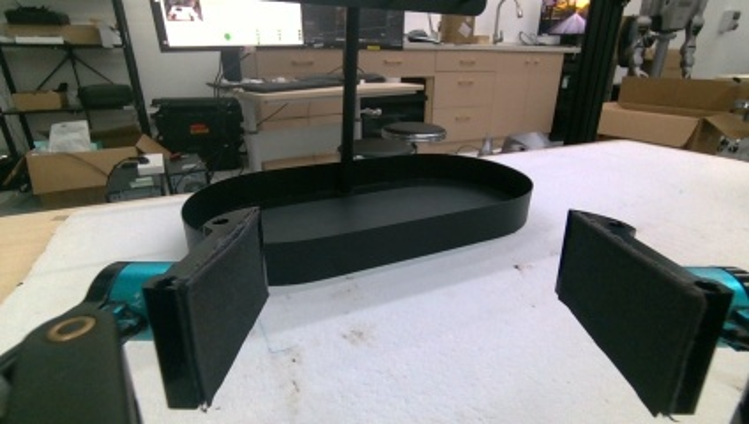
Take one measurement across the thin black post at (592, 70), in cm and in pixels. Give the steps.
Actual span ≈ 12.4 cm
Edges: (579, 68), (612, 75)
Apparent span = √((612 - 579)² + (75 - 68)²) = 34 px
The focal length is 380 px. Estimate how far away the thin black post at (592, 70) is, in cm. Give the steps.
Distance from the camera = focal length · actual span / apparent span = 380 · 12.4 / 34 = 138.6 cm
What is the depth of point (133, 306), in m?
0.074
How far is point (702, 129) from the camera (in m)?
1.386
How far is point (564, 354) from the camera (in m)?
0.191
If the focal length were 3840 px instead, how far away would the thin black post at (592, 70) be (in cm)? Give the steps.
Distance from the camera = focal length · actual span / apparent span = 3840 · 12.4 / 34 = 1400.5 cm
